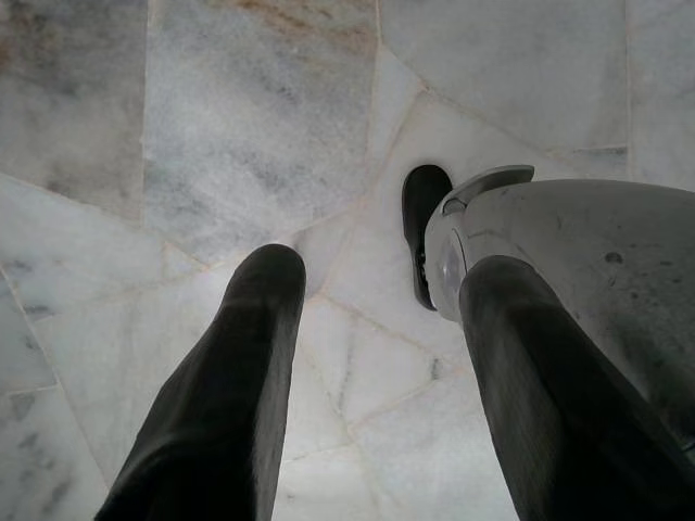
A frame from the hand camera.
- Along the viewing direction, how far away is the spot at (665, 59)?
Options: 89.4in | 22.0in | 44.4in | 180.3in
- 22.0in
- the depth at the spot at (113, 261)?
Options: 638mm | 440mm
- 638mm
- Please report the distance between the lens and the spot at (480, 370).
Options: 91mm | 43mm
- 91mm
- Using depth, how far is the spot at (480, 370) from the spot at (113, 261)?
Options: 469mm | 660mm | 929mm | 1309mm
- 660mm
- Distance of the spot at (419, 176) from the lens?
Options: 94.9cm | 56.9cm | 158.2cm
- 56.9cm
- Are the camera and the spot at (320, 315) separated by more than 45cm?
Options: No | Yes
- Yes
